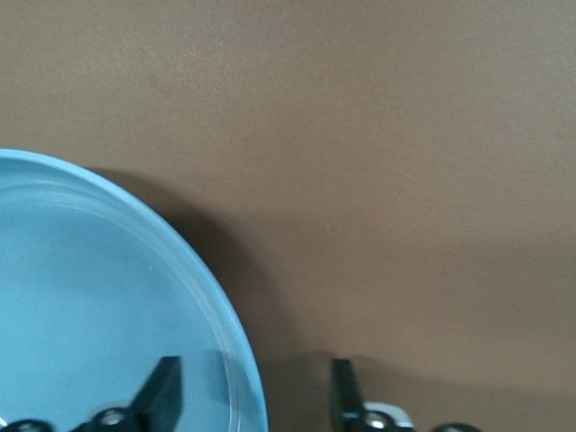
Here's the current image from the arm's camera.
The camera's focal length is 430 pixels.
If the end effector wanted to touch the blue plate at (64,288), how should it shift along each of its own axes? Left: 8.2 centimetres, up: 3.0 centimetres and forward: 2.1 centimetres.
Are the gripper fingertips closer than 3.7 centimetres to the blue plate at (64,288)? No.
